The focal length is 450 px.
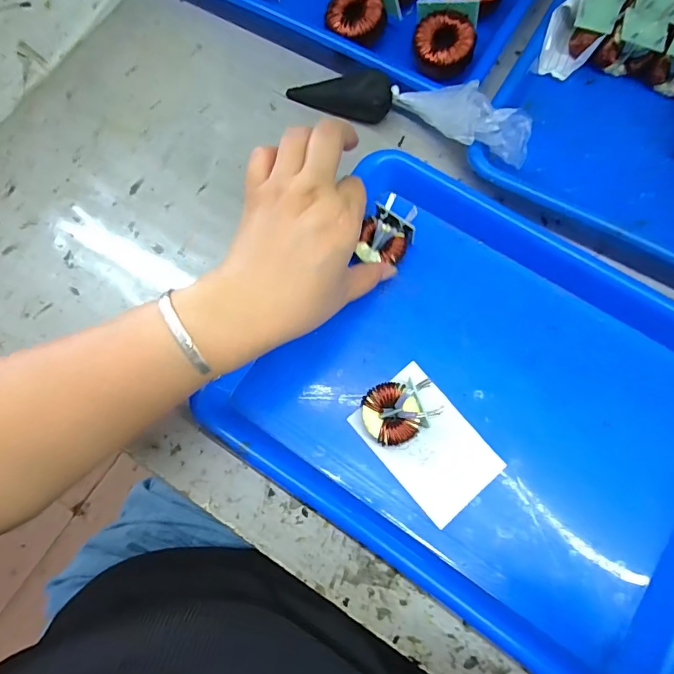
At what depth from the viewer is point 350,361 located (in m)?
0.33

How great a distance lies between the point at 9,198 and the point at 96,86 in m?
0.13

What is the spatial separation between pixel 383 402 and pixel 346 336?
60mm

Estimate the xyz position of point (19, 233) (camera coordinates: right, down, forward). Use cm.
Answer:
(-26.0, -8.5, 37.0)

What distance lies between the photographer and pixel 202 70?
0.41 metres

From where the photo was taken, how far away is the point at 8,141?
0.39 meters

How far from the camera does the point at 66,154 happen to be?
1.266 ft

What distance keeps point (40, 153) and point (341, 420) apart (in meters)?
0.34

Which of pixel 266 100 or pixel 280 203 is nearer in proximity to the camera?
pixel 280 203

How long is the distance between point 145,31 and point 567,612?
57.9 cm

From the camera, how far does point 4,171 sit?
385mm

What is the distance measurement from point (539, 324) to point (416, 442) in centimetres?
12.7

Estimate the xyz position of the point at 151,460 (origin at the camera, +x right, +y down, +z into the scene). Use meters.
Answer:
(-0.130, 0.086, 0.315)

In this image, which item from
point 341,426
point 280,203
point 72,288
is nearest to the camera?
point 280,203

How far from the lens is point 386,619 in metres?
0.29

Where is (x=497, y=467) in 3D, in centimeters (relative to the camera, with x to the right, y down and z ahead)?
(10.9, 8.9, 30.6)

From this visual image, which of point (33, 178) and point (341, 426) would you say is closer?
point (341, 426)

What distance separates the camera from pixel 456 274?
347 mm

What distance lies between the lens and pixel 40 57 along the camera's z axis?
1.299 ft

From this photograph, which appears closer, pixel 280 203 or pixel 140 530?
pixel 280 203

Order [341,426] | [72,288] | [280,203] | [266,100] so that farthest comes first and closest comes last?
[266,100]
[72,288]
[341,426]
[280,203]

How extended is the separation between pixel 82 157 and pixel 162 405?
0.877 ft

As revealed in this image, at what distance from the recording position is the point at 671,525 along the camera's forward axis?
11.32 inches
